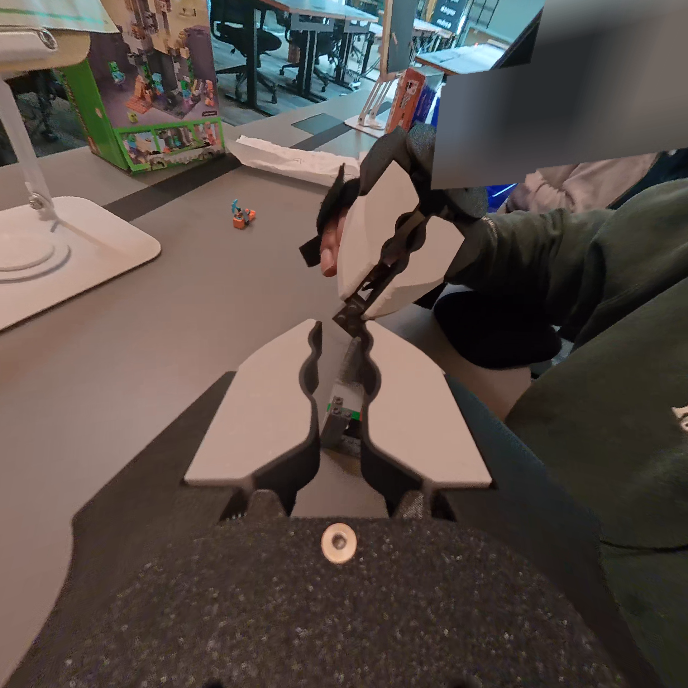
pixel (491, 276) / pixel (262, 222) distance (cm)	34.1
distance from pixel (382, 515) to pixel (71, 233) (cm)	45.4
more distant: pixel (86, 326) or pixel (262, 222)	pixel (262, 222)
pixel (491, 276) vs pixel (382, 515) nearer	pixel (382, 515)
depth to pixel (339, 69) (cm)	392.6
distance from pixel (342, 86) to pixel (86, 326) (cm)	524.1
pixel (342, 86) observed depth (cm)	406.5
